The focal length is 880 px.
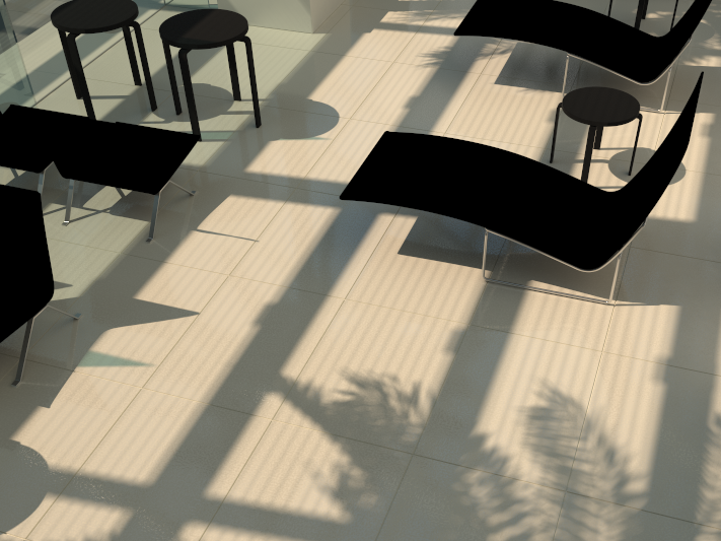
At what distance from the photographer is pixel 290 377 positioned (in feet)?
16.8

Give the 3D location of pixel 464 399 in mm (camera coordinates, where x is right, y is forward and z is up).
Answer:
(589, 4933, -723)

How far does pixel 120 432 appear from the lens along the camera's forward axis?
4.81 meters

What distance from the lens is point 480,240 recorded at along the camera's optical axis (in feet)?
20.3

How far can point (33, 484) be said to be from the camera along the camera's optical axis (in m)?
4.54

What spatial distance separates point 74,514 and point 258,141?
3809 millimetres

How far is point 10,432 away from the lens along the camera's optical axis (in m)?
4.84

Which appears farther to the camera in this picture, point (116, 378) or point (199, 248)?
point (199, 248)

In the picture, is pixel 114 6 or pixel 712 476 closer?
pixel 712 476

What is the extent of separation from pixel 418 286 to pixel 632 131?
8.80ft

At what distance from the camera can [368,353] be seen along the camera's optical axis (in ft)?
17.3

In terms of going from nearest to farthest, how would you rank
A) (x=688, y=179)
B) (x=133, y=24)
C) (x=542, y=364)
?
(x=542, y=364) → (x=688, y=179) → (x=133, y=24)

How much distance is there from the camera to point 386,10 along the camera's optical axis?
9481 millimetres

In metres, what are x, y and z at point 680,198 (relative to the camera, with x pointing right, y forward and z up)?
(2.33, 6.53, 0.51)

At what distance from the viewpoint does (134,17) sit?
7.48 m

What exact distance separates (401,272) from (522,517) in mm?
2124

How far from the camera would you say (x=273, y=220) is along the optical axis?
646 centimetres

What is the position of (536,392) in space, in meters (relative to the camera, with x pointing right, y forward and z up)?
(1.00, 4.96, -0.69)

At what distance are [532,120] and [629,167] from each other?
39.6 inches

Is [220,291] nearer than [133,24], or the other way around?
[220,291]

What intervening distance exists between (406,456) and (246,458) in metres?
0.85

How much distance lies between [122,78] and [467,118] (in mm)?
3156

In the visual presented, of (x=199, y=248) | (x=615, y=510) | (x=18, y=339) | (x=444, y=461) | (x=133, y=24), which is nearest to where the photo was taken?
(x=615, y=510)
